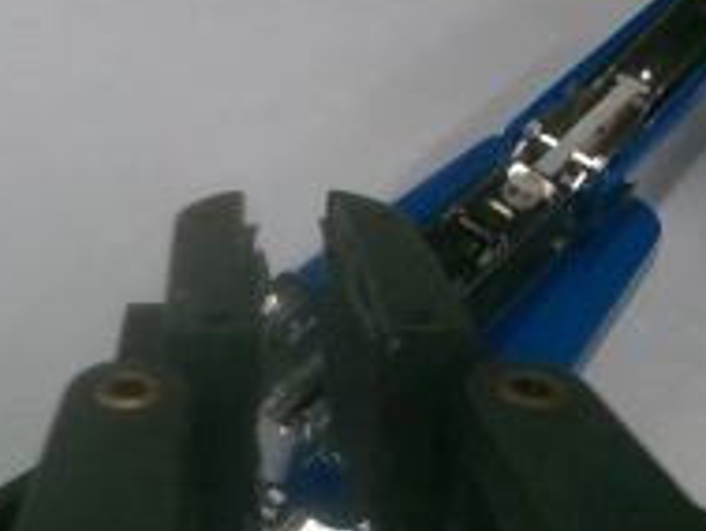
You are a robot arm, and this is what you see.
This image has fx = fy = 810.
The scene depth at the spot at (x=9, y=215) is 18.3 cm.
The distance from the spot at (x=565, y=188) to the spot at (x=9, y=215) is 12.5 cm.
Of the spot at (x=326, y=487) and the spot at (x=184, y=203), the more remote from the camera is the spot at (x=184, y=203).
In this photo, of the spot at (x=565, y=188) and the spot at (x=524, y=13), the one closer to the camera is the spot at (x=565, y=188).
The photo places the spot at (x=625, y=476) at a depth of 6.6 cm.
